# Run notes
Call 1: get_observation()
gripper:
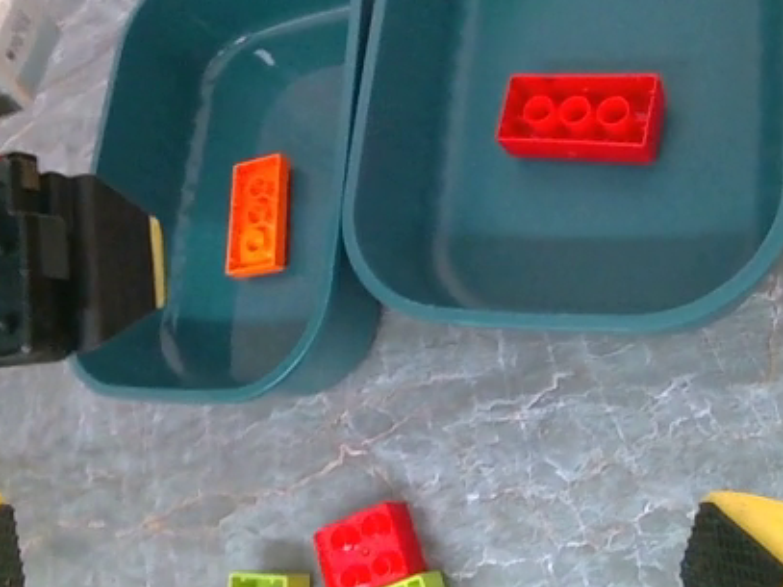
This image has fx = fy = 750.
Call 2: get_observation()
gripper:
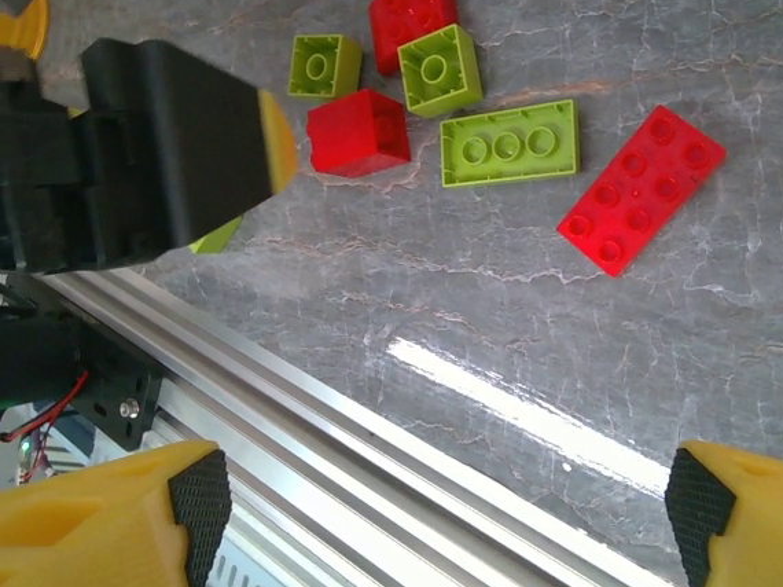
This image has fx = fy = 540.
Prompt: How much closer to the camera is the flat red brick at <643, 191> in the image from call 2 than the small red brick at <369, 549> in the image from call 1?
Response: 4.0 inches

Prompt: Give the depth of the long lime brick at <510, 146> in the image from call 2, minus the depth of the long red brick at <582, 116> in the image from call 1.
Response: -2.9 inches

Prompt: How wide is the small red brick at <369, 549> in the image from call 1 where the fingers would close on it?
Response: 1.2 inches

